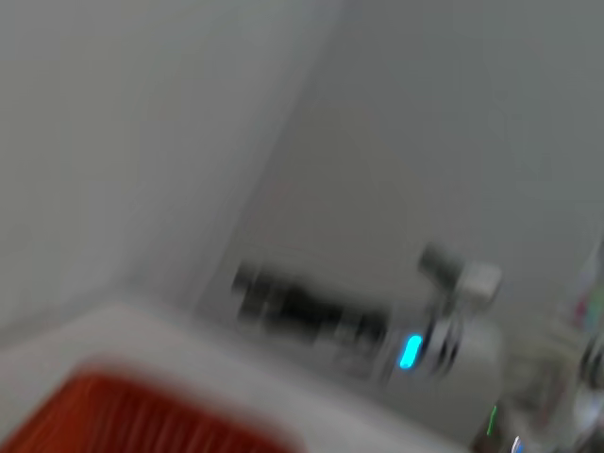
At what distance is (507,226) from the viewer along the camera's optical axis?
0.968 meters

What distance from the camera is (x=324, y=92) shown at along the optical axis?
0.959m

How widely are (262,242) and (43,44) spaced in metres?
0.638

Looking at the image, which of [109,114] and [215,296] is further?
[215,296]

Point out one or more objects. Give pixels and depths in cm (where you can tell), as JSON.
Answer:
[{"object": "blue light", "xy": [411, 351]}, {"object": "orange basket", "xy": [142, 415], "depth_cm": 41.2}]

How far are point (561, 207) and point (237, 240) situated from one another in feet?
1.807

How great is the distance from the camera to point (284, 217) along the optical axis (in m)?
1.017

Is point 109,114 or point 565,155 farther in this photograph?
point 565,155

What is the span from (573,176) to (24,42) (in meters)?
0.834

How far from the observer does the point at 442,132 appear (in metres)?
0.952

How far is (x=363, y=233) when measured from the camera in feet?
3.300

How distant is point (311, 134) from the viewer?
0.976 metres

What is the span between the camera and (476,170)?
958 mm

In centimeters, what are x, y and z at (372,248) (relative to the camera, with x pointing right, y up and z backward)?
(13.5, -3.5, -100.9)

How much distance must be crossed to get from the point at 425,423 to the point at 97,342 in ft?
2.140

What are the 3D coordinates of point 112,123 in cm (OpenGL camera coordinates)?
(-17.4, 10.1, -55.2)

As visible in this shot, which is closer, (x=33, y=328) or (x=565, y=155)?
(x=33, y=328)

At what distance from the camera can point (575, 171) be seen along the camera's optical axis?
3.086 feet
